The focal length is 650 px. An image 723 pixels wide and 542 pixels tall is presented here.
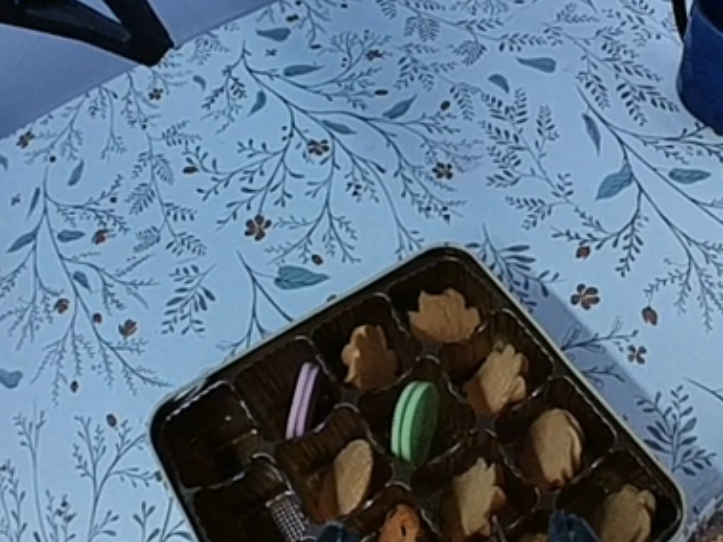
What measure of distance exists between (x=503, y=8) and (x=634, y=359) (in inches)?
13.10

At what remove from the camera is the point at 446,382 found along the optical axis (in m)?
0.296

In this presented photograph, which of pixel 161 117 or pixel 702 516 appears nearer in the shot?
pixel 702 516

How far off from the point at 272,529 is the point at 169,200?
24.9 cm

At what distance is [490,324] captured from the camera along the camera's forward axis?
30.6cm

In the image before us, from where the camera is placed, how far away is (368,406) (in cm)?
29.0

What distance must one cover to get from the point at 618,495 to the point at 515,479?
0.155 feet

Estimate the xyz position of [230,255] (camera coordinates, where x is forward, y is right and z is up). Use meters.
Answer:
(0.407, -0.083, 0.009)

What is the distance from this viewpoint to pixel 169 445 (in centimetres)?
28.8

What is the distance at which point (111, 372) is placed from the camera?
1.215ft

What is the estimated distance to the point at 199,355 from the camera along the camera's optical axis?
1.212ft

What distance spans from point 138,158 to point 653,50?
0.414 m

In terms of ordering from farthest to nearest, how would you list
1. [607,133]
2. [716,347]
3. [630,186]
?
1. [607,133]
2. [630,186]
3. [716,347]

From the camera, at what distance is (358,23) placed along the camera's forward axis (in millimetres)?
526

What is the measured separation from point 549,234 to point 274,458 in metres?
0.213

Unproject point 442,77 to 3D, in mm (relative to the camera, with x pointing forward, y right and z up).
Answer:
(474, 60, 146)

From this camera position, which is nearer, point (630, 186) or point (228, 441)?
point (228, 441)

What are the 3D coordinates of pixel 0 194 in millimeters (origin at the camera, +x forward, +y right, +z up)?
(469, -292, 55)

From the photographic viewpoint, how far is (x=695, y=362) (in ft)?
1.060

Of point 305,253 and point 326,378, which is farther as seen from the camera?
point 305,253

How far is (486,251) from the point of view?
1.258 ft

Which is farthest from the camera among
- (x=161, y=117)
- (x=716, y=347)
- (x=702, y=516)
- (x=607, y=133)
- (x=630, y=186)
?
(x=161, y=117)

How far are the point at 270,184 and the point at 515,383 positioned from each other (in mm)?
224
